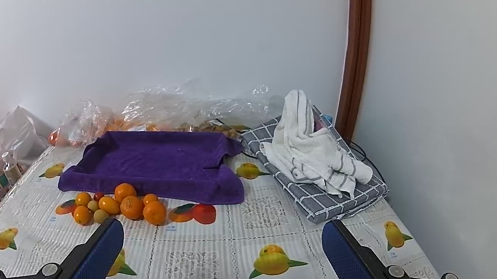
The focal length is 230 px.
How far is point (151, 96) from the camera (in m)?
0.632
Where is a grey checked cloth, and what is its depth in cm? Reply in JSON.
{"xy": [320, 207], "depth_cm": 37.1}
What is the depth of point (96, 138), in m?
0.572
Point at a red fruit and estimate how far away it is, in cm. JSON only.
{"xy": [204, 214], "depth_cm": 40.0}
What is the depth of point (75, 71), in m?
0.616
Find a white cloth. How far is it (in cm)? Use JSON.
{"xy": [309, 156], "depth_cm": 43.8}
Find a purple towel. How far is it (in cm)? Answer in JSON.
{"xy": [168, 164], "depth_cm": 52.5}
